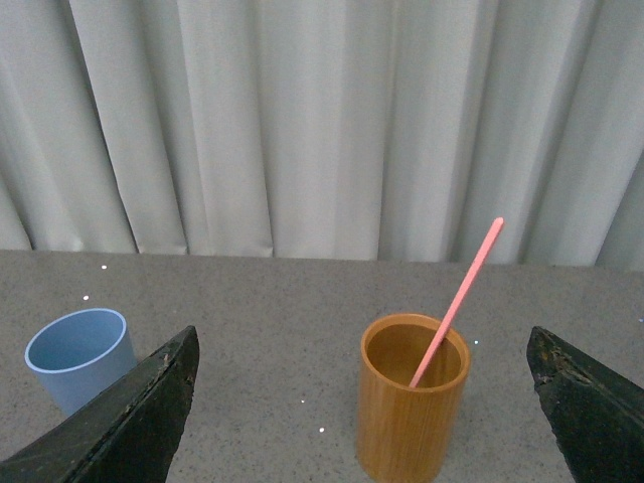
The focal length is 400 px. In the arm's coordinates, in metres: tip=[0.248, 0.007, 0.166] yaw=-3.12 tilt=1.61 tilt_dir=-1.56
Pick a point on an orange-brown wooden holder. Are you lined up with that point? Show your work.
Orange-brown wooden holder: pixel (414, 410)
Going straight down, the gripper lands: below the picture
Error right in the picture ≈ 0.053 m
Error up in the picture ≈ 0.120 m
Picture right, in the arm's axes = (cos(yaw), sin(yaw)) = (cos(-3.12), sin(-3.12)) = (-1.000, -0.022)
Picture up, in the arm's axes = (-sin(yaw), cos(yaw)) = (0.022, -1.000)
Move = error right × picture right + error up × picture up = 0.053 × (-1.000, -0.022) + 0.120 × (0.022, -1.000) = (-0.050, -0.121) m
Goal = tip + move = (0.248, 0.007) + (-0.050, -0.121) = (0.198, -0.114) m
Length of the move = √((-0.050)² + (-0.121)²) = 0.131 m
Lined up (within 0.02 m)? 0.131 ≥ 0.02, so no
